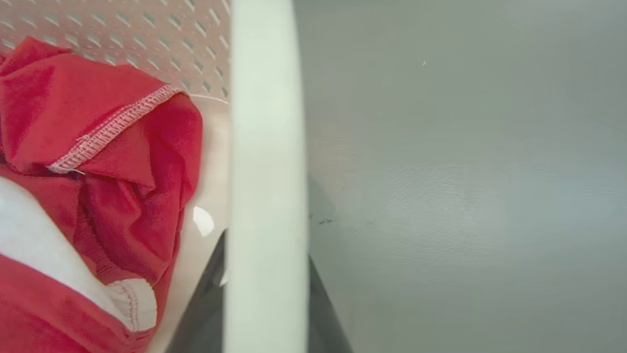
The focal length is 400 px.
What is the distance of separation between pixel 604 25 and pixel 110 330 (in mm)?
328

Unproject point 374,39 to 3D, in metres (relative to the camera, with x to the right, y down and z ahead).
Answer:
(0.034, -0.078, 0.243)

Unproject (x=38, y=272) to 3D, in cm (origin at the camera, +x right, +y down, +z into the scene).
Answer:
(-8.1, 2.8, 10.5)

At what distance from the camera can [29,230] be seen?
10.7 centimetres

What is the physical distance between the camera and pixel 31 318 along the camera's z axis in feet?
0.36

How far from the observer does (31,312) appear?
4.27 inches

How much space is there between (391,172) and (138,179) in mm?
126

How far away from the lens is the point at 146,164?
17.0cm

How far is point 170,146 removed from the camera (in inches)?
7.17

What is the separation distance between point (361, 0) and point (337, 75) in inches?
1.86

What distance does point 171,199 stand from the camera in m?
0.18

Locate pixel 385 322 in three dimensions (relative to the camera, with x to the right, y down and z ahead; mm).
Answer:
(36, 72, 190)

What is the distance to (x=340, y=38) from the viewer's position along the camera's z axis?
9.93 inches

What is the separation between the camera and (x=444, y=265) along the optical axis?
19.8 cm

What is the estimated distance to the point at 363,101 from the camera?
0.23m
